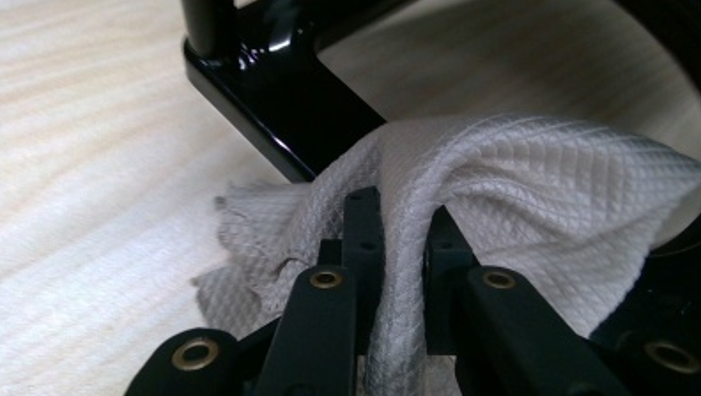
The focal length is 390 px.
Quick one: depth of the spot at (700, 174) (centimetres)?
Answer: 8
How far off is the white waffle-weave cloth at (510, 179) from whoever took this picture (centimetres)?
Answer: 9
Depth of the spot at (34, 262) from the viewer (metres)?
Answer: 0.11
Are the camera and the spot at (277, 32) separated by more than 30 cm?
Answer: no
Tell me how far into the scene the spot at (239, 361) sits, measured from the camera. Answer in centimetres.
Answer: 6
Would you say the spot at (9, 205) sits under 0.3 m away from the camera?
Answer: yes
